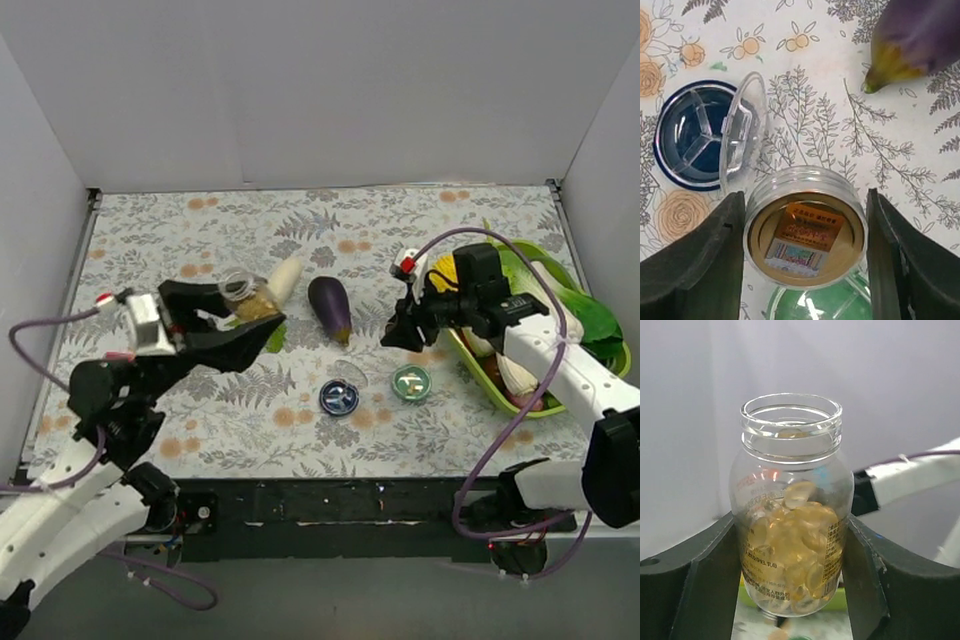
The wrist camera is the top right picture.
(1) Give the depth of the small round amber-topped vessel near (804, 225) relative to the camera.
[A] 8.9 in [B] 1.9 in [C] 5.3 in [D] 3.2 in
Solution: [C] 5.3 in
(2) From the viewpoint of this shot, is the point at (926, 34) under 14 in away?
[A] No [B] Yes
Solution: [B] Yes
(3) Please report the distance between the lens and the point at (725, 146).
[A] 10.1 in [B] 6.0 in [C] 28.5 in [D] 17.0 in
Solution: [A] 10.1 in
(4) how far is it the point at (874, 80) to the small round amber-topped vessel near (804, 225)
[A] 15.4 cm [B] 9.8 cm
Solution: [A] 15.4 cm
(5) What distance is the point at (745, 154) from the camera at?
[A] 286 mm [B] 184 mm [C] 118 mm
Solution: [A] 286 mm
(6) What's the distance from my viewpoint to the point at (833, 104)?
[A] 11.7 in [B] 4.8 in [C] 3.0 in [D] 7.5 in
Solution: [A] 11.7 in
